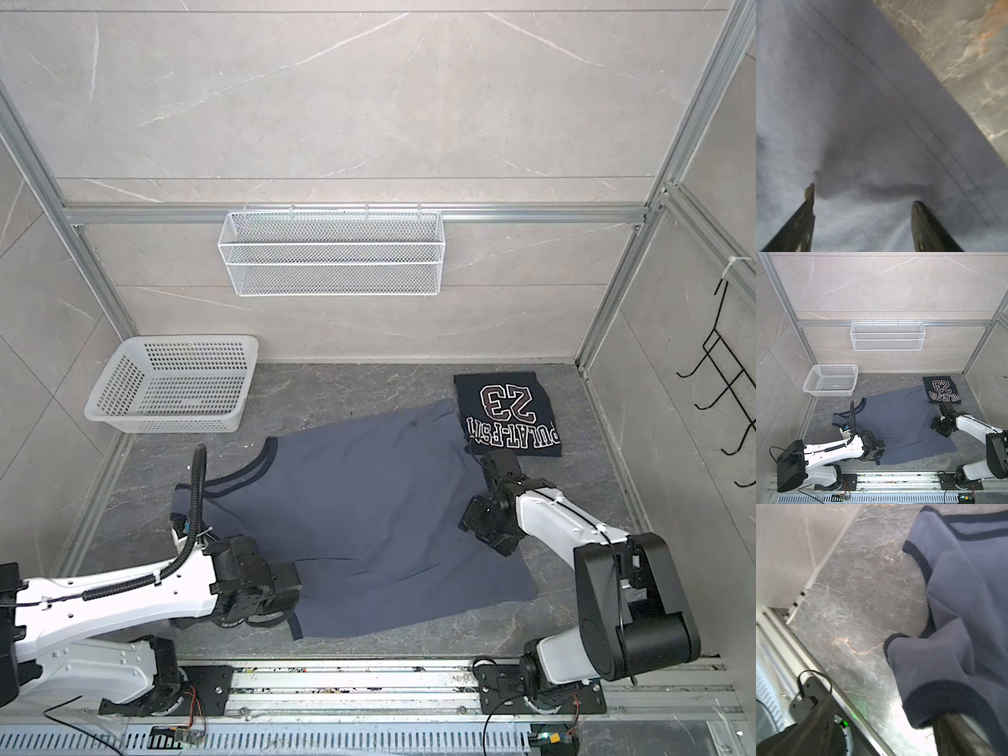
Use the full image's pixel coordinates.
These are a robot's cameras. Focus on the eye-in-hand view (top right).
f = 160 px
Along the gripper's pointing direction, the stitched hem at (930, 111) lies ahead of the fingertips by 0.8 centimetres.
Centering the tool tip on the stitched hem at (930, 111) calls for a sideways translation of 3.2 centimetres to the right.
